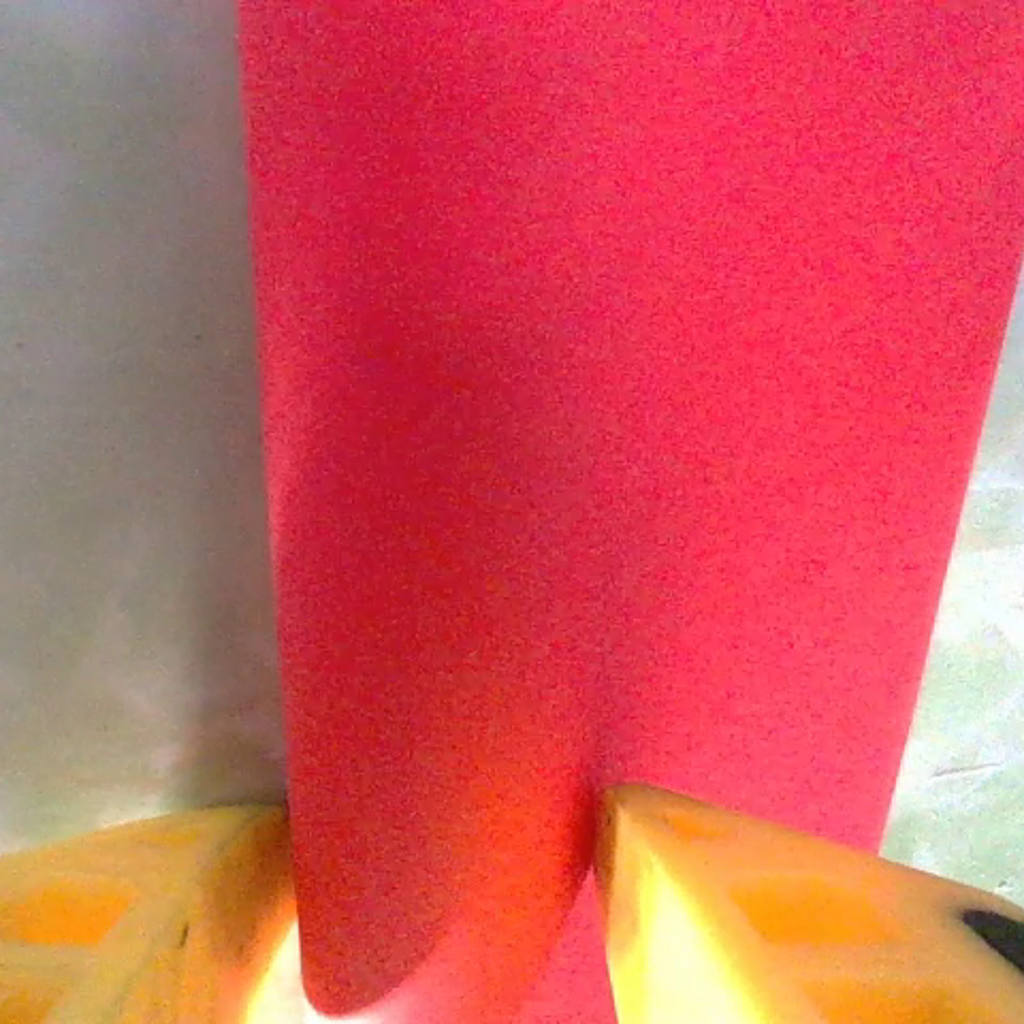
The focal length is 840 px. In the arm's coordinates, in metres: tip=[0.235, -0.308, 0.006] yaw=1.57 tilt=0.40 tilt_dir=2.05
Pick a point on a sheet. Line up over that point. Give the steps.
Sheet: at (632, 385)
Spot straight below the gripper: (427, 773)
Gap right in the image ≈ 0.018 m
Gap up in the image ≈ 0.044 m
Image right, in the arm's axes = (cos(yaw), sin(yaw)) = (cos(1.57), sin(1.57)) = (0.001, 1.000)
Image up, in the arm's axes = (-sin(yaw), cos(yaw)) = (-1.000, 0.001)
Move = gap right * image right + gap up * image up = 0.018 * (0.001, 1.000) + 0.044 * (-1.000, 0.001) = (-0.044, 0.018) m
Target = tip + move = (0.235, -0.308) + (-0.044, 0.018) = (0.191, -0.290) m
Distance to move = sqrt((-0.044)^2 + 0.018^2) = 0.048 m
Lined up before moving (within 0.02 m)? 0.048 >= 0.02, so no
